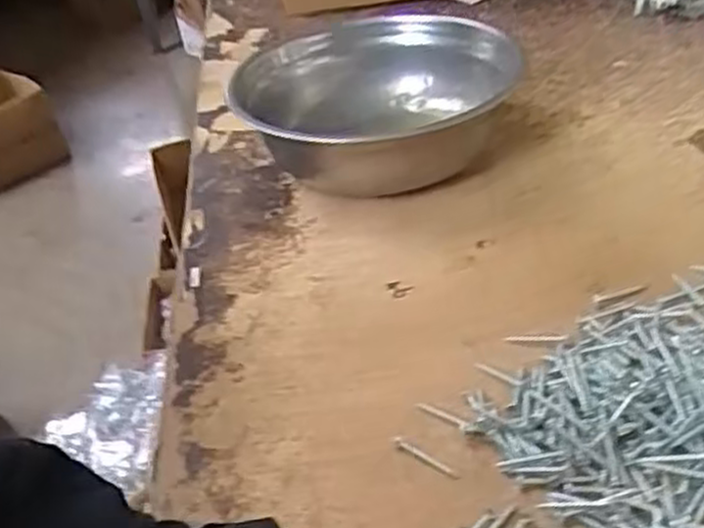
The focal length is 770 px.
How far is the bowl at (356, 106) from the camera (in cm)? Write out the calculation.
Edge pixels: (227, 87), (516, 87)
Physical size ~ 20.5 cm
Apparent size = 516 - 227 = 289 px
Depth = focal length * physical size / apparent size = 770 * 20.5 / 289 = 54.6 cm
